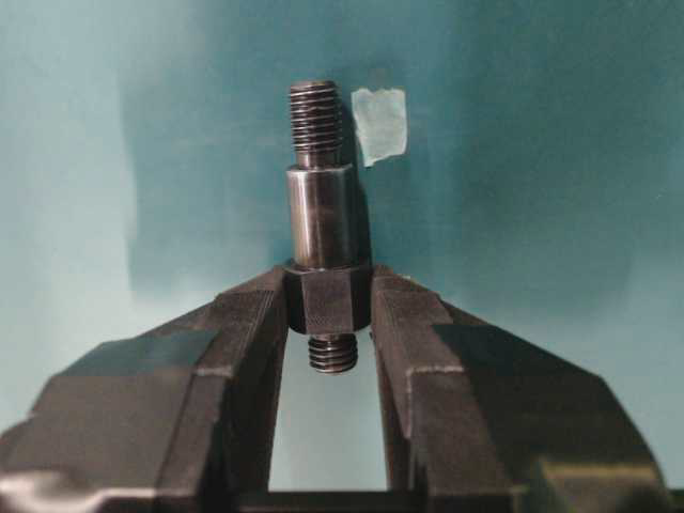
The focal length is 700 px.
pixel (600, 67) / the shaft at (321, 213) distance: 6.8 centimeters
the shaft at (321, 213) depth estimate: 16.0 centimeters
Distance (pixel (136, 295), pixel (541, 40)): 10.9 centimeters
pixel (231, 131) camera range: 15.5 centimeters
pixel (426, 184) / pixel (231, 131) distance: 4.5 centimeters
